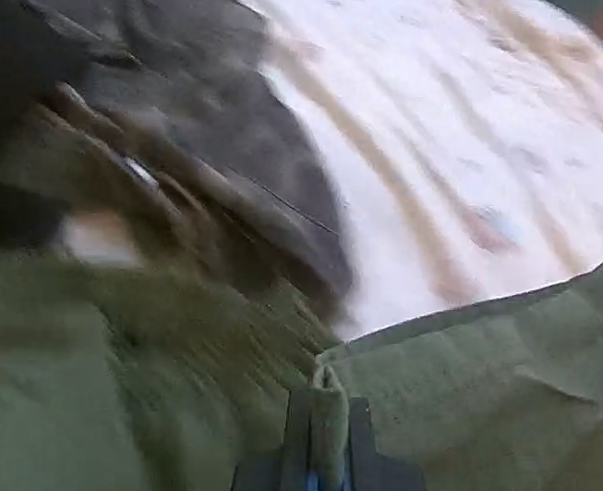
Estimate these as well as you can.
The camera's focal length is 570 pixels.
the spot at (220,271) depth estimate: 0.393 metres.
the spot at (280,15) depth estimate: 0.659 metres.
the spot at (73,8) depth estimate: 0.492 metres.
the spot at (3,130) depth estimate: 0.349 metres.
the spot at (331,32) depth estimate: 0.673 metres.
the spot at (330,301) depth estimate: 0.389 metres.
